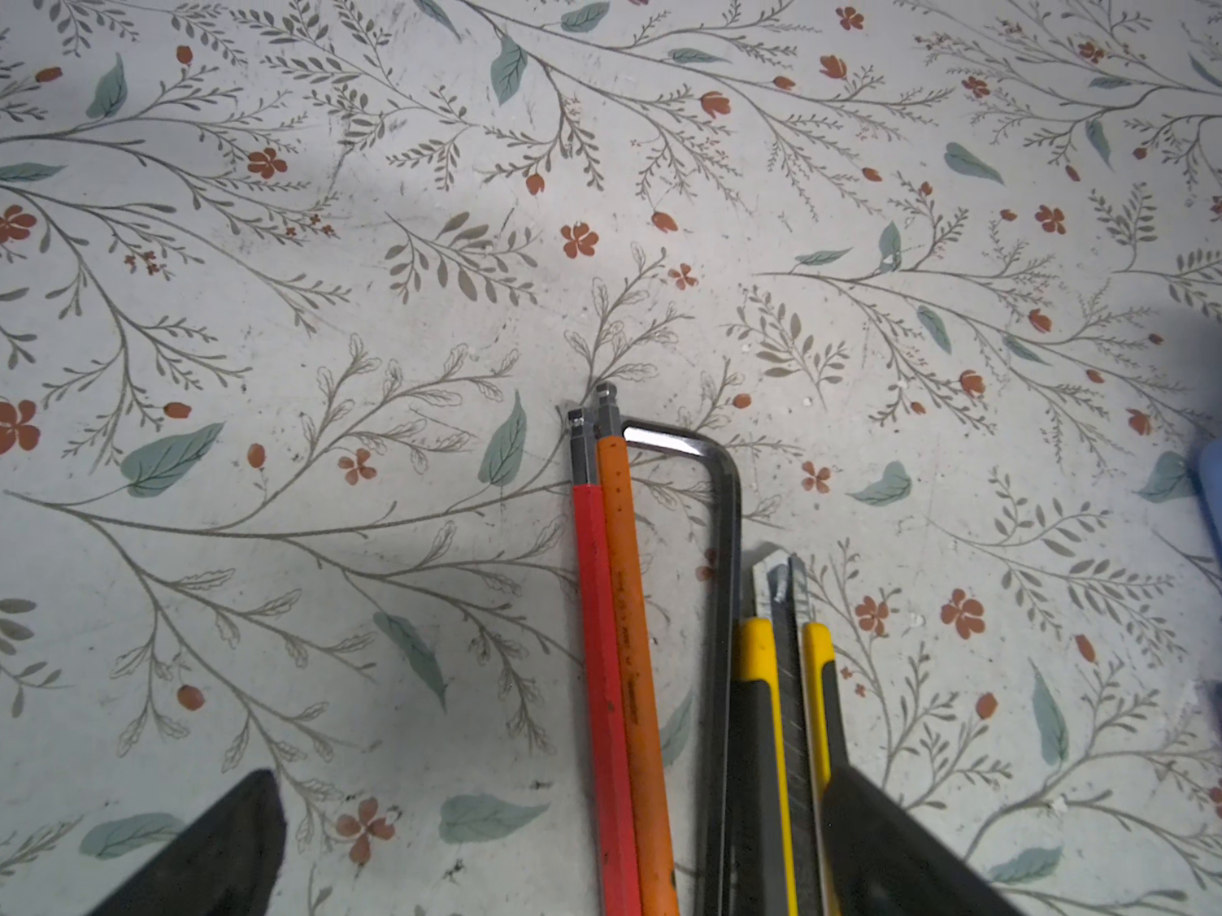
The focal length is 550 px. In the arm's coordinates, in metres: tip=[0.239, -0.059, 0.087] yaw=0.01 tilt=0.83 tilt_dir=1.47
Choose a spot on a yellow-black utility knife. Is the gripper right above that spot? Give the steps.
Yellow-black utility knife: pixel (778, 761)
Going straight down, the gripper lands at: (514, 762)
Gap right in the picture ≈ 0.078 m
Gap up in the picture ≈ -0.001 m
Picture right, in the arm's axes = (cos(yaw), sin(yaw)) = (cos(0.01), sin(0.01)) = (1.000, 0.010)
Picture up, in the arm's axes = (-sin(yaw), cos(yaw)) = (-0.010, 1.000)
Move = gap right × picture right + gap up × picture up = 0.078 × (1.000, 0.010) + (-0.001) × (-0.010, 1.000) = (0.078, 0.000) m
Goal = tip + move = (0.239, -0.059) + (0.078, 0.000) = (0.317, -0.059) m
Distance to move = √(0.078² + 0.000²) = 0.078 m
Lined up (within 0.02 m)? 0.078 ≥ 0.02, so no
